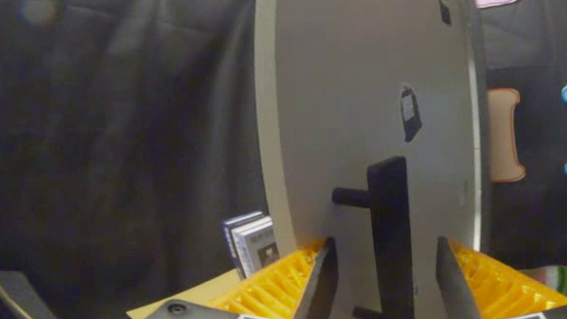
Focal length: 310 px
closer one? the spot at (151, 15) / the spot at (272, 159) The spot at (272, 159).
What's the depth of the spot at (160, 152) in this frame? 966 mm.
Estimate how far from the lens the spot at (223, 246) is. 1121 mm.
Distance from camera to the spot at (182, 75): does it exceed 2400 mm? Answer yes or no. No.
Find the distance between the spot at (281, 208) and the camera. 154 mm.
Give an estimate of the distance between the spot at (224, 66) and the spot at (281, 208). 1064 mm.
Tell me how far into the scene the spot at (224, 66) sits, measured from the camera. 1112 mm.
